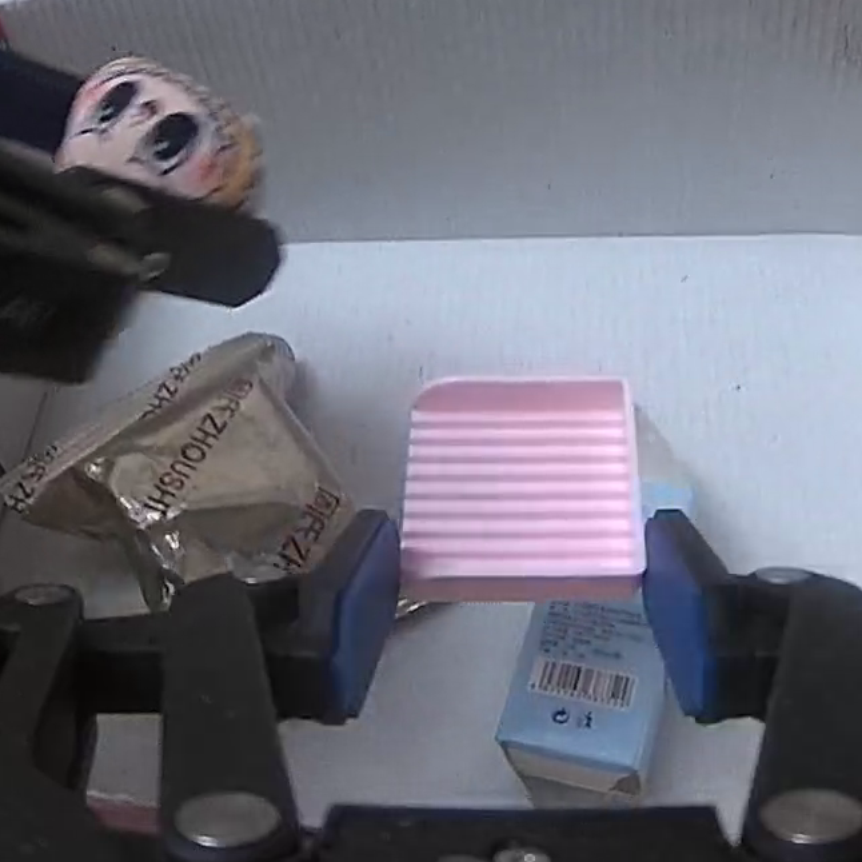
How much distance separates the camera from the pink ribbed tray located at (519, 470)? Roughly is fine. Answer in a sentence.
Measured from the camera, the pink ribbed tray located at (519, 470) is 16 cm away.
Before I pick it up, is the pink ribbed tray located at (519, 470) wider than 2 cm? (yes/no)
yes
